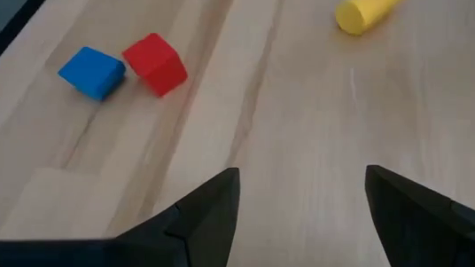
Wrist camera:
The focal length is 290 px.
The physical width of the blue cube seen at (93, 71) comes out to 3.8 cm.
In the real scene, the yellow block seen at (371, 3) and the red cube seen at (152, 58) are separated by 17.2 cm, point to point.
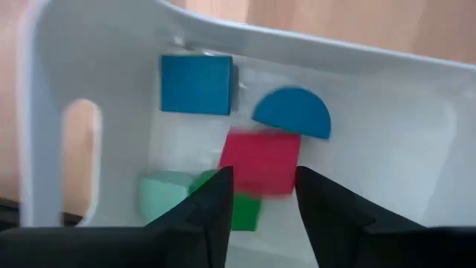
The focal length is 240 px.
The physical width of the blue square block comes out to 3.8 cm.
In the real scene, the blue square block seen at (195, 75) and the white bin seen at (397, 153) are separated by 12.8 cm, point to point.
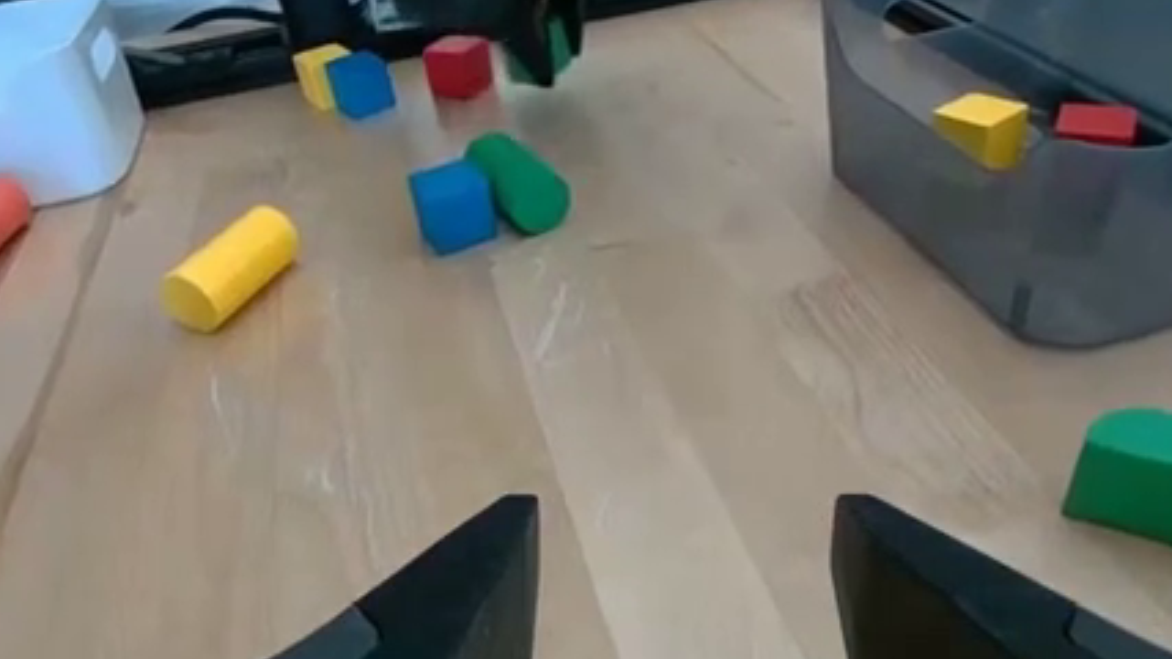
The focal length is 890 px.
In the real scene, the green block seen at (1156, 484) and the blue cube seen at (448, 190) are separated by 29.7 cm, point to point.
